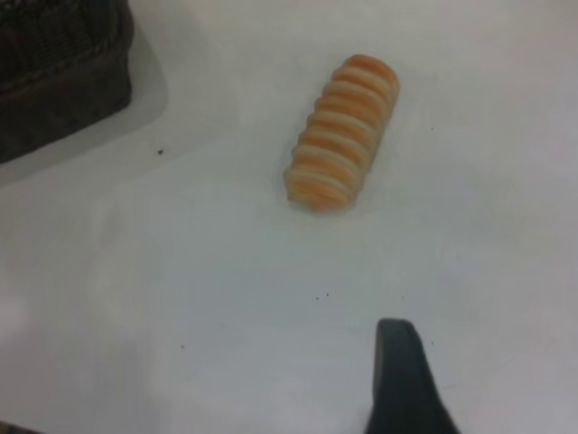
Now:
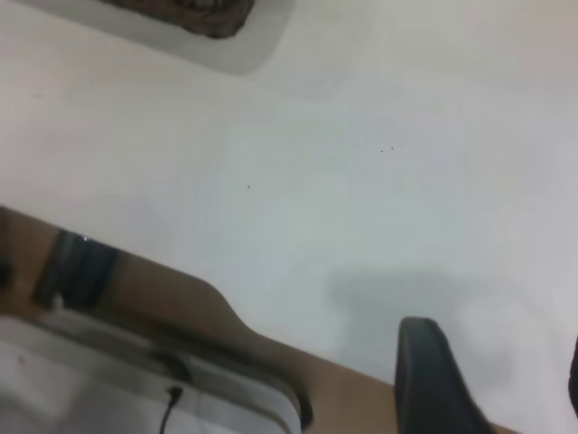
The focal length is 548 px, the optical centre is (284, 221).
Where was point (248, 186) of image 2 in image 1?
[181, 347]
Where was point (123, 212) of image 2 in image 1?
[47, 389]
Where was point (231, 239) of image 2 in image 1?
[164, 407]
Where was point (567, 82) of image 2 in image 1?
[484, 217]
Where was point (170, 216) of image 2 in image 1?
[98, 388]
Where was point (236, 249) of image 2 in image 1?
[169, 418]
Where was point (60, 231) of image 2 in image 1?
out of view
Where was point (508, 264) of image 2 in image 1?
[460, 407]
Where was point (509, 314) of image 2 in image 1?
out of view
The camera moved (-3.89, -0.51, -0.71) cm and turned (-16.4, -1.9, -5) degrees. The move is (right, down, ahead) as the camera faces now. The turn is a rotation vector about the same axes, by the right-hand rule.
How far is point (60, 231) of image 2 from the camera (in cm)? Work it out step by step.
In image 1: out of view, so can't triangulate
Depth ≈ 46.2 cm
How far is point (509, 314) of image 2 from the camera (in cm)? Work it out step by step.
In image 1: out of view, so can't triangulate
Depth ≈ 42.7 cm
